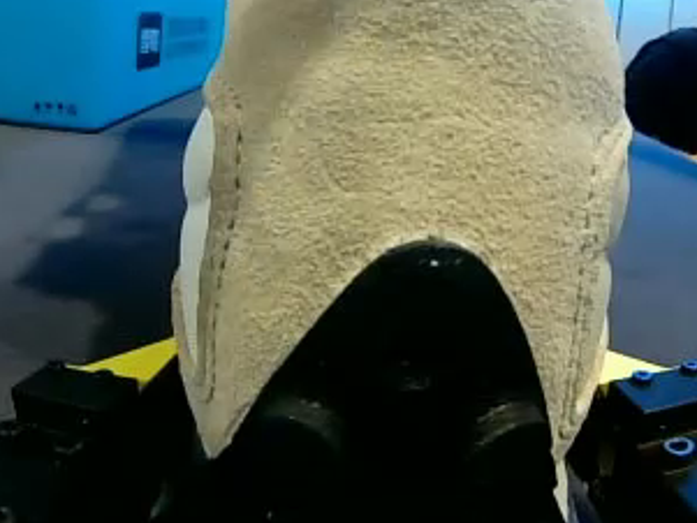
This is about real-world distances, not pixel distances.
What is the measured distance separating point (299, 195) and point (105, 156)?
0.303 m

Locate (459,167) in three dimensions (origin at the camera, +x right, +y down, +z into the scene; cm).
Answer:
(1.5, -1.3, 6.5)

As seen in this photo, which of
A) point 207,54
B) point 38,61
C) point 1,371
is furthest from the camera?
point 207,54

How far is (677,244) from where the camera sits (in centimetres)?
26.3

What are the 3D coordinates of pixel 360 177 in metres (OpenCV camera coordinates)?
(0.002, -0.011, 0.065)

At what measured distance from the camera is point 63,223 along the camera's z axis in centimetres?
21.7

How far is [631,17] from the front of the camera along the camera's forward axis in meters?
1.685

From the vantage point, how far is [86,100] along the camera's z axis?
350 mm

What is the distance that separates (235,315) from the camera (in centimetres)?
7.0

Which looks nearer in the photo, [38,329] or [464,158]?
[464,158]

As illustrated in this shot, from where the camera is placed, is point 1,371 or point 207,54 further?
point 207,54

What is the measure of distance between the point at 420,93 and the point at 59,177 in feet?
0.934

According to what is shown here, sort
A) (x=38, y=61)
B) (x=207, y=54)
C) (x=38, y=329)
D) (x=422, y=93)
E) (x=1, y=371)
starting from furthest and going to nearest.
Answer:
(x=207, y=54) > (x=38, y=61) > (x=38, y=329) > (x=1, y=371) > (x=422, y=93)

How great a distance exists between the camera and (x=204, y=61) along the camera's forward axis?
1.917 feet

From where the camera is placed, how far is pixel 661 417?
0.213 ft

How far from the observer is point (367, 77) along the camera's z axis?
0.064 m

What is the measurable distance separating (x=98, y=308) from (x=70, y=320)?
0.041 ft

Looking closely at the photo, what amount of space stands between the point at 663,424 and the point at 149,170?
1.014 ft

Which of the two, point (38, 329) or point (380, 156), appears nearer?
point (380, 156)

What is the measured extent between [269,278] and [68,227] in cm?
19.5

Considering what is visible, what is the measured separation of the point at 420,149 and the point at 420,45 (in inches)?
0.59

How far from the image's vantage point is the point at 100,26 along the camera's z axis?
1.076ft

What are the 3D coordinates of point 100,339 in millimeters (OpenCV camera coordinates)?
(-83, 30, 151)
